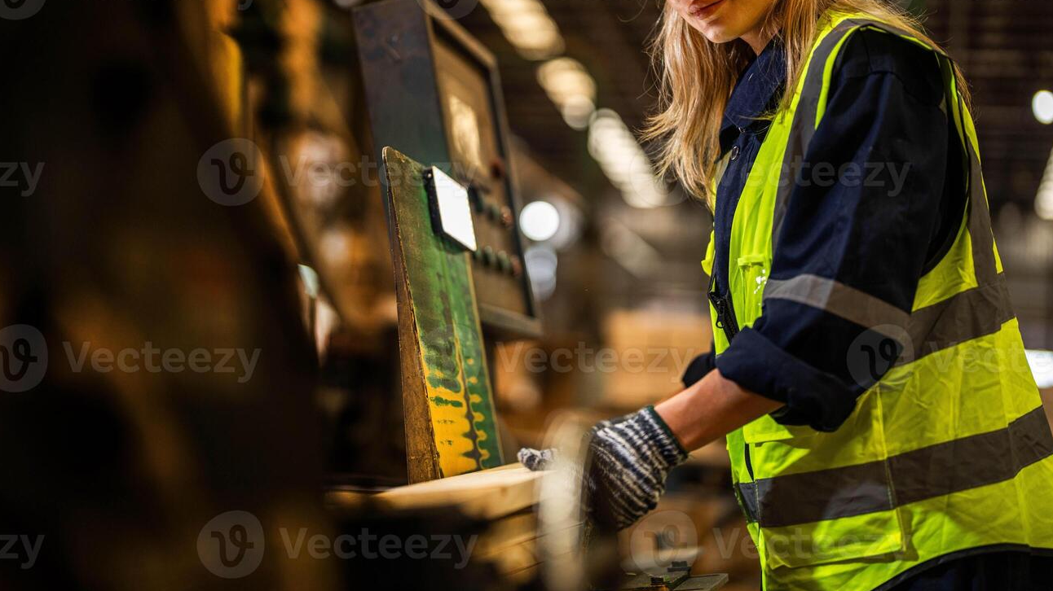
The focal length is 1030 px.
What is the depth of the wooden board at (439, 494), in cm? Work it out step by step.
Edge pixels: (331, 503), (538, 477)
True size ≈ 34.2 cm
Apparent size = √((538 - 331)² + (503 - 477)²) = 209 px
Distance from the camera = focal length × true size / apparent size = 1030 × 34.2 / 209 = 168.5 cm
